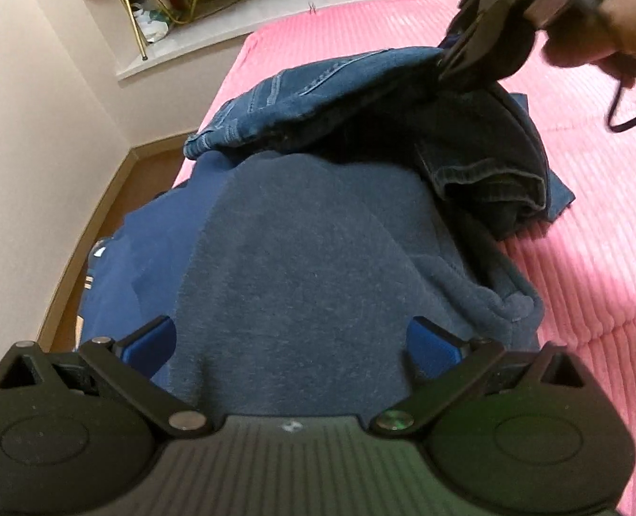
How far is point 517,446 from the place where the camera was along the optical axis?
0.168ft

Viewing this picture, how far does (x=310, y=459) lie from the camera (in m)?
0.054

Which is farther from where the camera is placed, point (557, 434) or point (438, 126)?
point (438, 126)

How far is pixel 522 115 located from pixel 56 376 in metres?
0.315

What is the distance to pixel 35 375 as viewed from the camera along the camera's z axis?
0.068 m

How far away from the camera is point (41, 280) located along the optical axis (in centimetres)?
119.9

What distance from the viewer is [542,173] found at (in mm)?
250

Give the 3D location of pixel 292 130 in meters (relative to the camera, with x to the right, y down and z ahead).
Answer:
(-0.021, -0.107, 0.284)

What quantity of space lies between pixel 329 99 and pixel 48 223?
1.568m

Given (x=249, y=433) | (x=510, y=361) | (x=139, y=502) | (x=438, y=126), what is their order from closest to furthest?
(x=139, y=502) < (x=249, y=433) < (x=510, y=361) < (x=438, y=126)

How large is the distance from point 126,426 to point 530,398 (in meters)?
0.085

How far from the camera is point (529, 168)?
25.0 centimetres

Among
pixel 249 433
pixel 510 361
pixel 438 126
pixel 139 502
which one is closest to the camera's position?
pixel 139 502

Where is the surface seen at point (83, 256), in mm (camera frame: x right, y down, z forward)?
(-1144, 3, 1451)

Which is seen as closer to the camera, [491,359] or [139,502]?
[139,502]

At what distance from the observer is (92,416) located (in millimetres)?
55

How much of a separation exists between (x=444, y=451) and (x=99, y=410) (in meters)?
0.068

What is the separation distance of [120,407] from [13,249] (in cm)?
157.3

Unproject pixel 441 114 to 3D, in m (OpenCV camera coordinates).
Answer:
(0.101, -0.114, 0.254)

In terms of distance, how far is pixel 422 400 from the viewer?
7.1cm

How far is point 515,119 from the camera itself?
0.756 ft

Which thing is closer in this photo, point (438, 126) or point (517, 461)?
point (517, 461)

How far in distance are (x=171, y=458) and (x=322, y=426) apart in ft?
0.096
